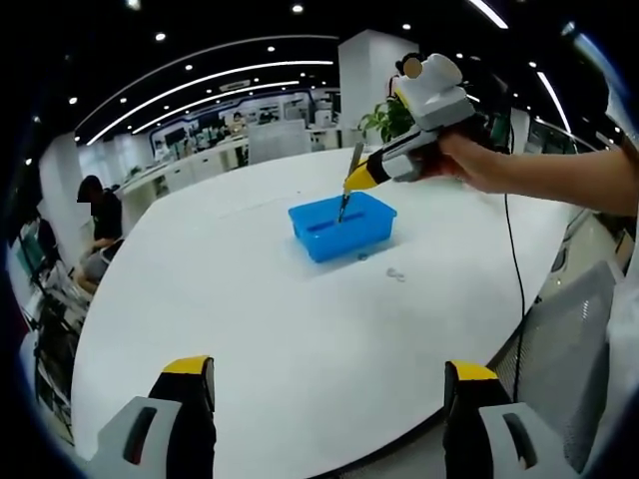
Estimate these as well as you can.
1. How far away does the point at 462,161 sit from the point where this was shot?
172 millimeters.
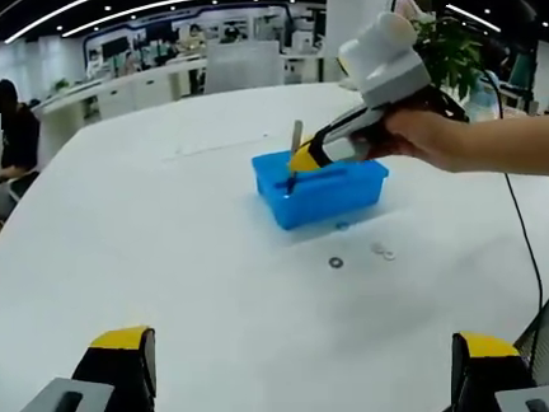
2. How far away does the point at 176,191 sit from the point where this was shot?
433 millimeters.
